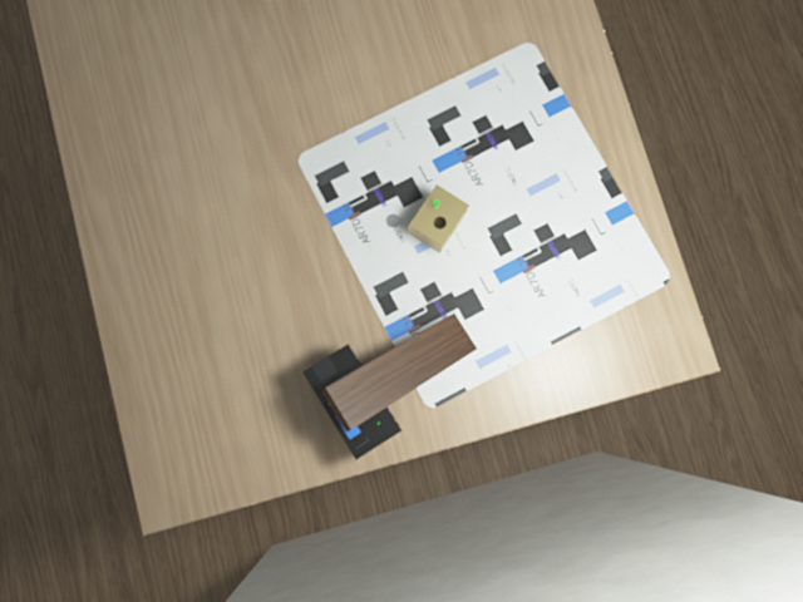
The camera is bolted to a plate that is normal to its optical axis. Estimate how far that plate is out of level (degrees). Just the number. 8
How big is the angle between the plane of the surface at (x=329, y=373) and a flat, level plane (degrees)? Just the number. 0
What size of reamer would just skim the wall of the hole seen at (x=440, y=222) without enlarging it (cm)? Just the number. 1.9
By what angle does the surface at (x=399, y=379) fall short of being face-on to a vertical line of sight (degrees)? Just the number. 26
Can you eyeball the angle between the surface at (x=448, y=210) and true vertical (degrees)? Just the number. 89
